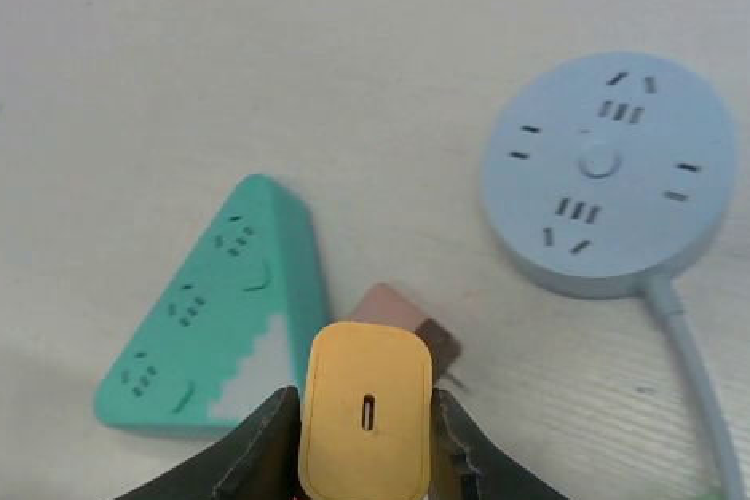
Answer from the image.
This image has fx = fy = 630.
If this photo were printed on thin paper and held up to a light, would the brown plug at (406, 315) look to the right or left of the teal triangular power strip at (222, 320) when seen from the back? Return JSON. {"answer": "left"}
Suppose someone rolled the round blue power strip at (610, 176) directly at the brown plug at (406, 315). Would it head toward the right or left of the photo? Return JSON. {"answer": "left"}
Working right-to-left across the frame, which of the yellow plug at (366, 424) and the teal triangular power strip at (222, 320) gets handled last, the teal triangular power strip at (222, 320) or the yellow plug at (366, 424)? Return JSON. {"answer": "the teal triangular power strip"}
Suppose the yellow plug at (366, 424) is to be moved into the round blue power strip at (610, 176)'s column of the photo. Is the needed shift toward the right? Return JSON. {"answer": "yes"}
Suppose scene points in front of the lens get negative z values. Which object's z is the minimum of the two, the yellow plug at (366, 424) or the brown plug at (406, 315)? Return JSON. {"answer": "the brown plug"}
